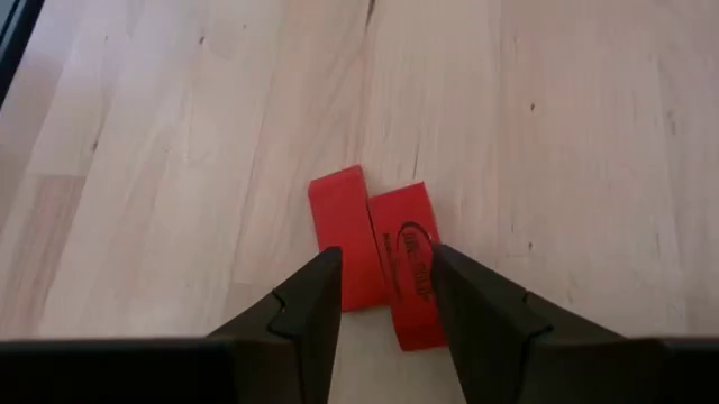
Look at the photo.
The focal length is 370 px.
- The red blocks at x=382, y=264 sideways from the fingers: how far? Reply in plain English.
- I'd say 0.003 m left.
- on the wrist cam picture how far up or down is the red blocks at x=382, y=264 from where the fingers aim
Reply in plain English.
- Shift 0.004 m down to line up.
